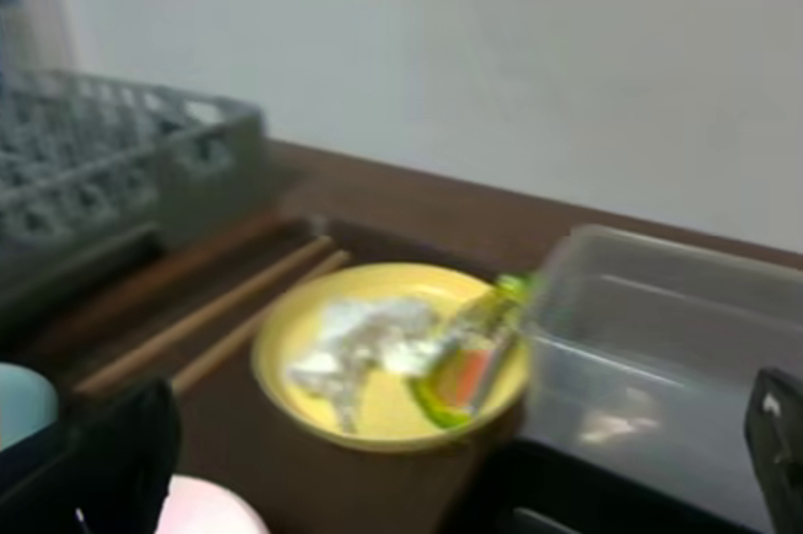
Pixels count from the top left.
Measured from the fingertips, the yellow plate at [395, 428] is 26.6 cm away.
